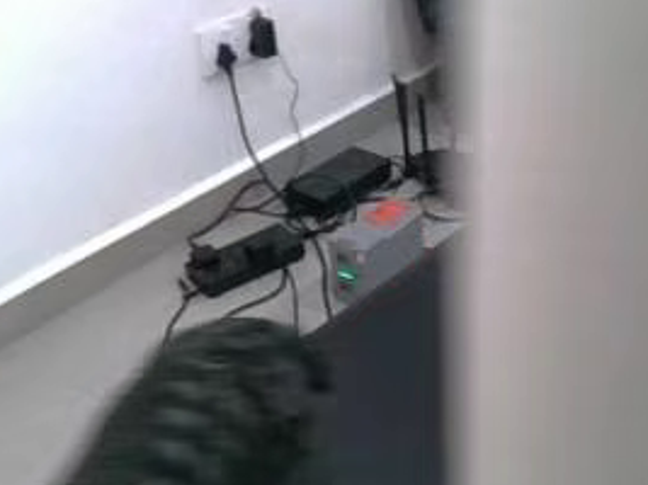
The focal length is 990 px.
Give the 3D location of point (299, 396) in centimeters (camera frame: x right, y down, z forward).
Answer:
(-0.2, 1.2, 7.9)

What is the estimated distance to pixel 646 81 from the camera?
1.69 inches

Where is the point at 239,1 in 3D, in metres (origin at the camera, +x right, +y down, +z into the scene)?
(-0.127, -0.377, 1.602)

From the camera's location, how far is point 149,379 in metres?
0.082

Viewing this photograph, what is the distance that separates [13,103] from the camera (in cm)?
140.6

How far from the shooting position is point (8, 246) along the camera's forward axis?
1.477 meters

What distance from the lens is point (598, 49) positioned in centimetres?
4.5

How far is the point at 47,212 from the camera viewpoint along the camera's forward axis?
150.5cm

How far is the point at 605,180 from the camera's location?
46mm

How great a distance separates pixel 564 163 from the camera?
49 millimetres

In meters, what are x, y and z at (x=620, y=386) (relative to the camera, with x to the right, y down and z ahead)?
(0.018, 0.009, 0.057)

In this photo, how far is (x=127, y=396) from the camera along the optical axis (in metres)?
0.082
